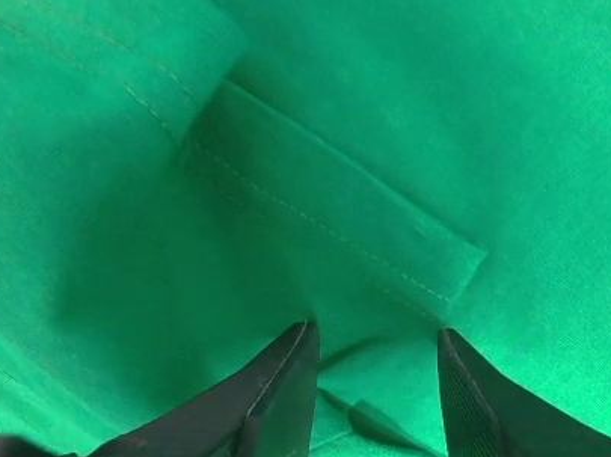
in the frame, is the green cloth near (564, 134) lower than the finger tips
no

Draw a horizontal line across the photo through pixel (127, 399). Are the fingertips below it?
no

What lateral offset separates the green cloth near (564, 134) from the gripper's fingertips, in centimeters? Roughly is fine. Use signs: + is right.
+4

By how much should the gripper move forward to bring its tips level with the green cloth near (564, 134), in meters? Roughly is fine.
0.02

